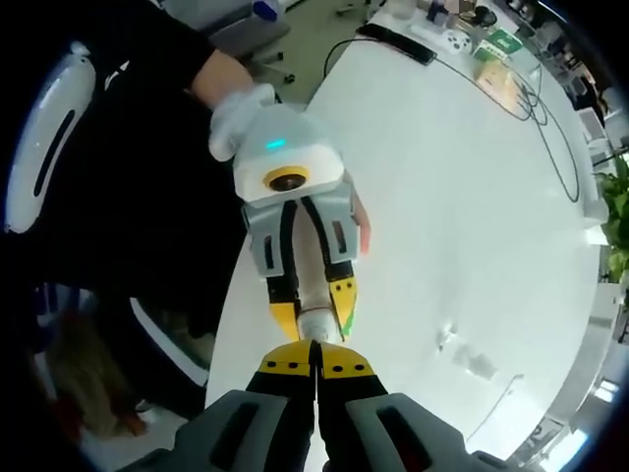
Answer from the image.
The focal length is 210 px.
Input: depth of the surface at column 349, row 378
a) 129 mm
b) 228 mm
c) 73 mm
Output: c)
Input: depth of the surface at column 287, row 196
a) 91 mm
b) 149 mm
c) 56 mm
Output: b)
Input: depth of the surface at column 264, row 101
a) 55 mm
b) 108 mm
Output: b)
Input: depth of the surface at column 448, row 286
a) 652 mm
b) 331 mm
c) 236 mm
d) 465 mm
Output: c)
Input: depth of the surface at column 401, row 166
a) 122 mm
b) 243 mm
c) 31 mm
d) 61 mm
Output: b)
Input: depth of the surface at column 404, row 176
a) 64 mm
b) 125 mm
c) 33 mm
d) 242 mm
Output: d)
